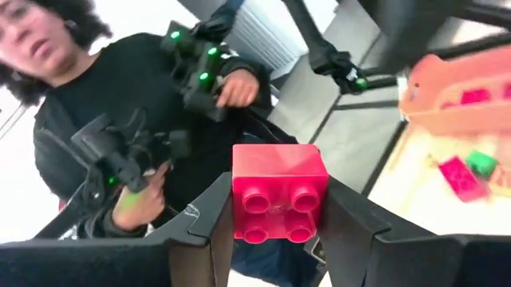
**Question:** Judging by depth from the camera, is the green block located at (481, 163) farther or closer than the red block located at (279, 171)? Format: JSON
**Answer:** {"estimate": "farther"}

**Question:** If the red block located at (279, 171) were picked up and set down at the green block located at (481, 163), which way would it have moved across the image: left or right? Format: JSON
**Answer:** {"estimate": "right"}

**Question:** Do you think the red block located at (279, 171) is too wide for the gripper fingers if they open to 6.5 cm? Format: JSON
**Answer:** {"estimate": false}

